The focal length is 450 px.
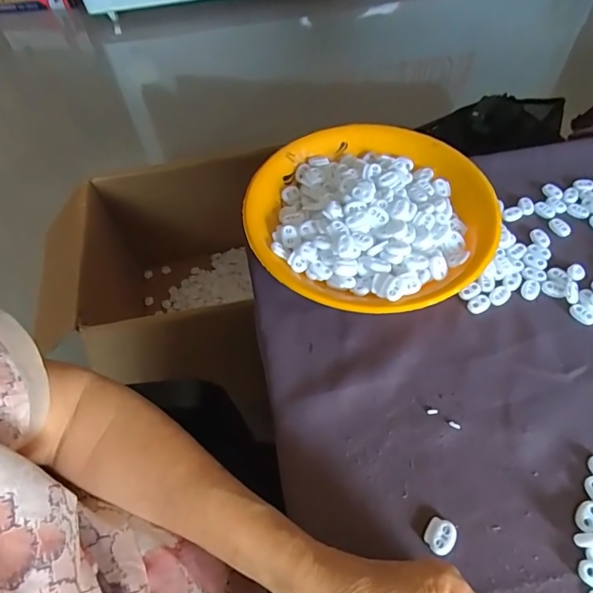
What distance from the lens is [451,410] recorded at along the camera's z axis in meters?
0.356

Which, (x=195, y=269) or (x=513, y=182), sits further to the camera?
(x=195, y=269)

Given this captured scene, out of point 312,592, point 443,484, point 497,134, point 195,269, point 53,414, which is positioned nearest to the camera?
point 312,592

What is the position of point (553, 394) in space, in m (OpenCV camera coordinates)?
(0.213, 0.081, 0.360)

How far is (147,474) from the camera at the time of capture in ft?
0.925

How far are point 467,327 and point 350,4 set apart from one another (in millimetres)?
2346

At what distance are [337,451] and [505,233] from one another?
0.276m

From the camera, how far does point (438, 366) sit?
14.83 inches

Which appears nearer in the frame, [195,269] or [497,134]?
[497,134]

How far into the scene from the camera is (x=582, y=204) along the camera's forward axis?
0.473 meters

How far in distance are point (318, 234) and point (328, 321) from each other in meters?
0.081

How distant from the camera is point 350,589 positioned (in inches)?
9.34

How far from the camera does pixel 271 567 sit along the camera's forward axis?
0.843 feet

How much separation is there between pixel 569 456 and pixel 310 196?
326 mm

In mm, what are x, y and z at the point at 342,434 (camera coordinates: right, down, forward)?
(37, 109, 350)

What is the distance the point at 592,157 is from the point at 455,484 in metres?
0.431

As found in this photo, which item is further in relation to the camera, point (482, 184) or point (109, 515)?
point (482, 184)

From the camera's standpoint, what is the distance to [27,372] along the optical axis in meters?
0.269

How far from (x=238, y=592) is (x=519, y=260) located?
377 mm

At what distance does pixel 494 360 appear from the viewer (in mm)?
379

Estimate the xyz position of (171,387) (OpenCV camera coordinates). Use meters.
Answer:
(-0.114, 0.083, 0.412)

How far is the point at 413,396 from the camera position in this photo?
0.365 metres

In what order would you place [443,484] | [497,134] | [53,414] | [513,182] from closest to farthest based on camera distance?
[53,414] < [443,484] < [513,182] < [497,134]
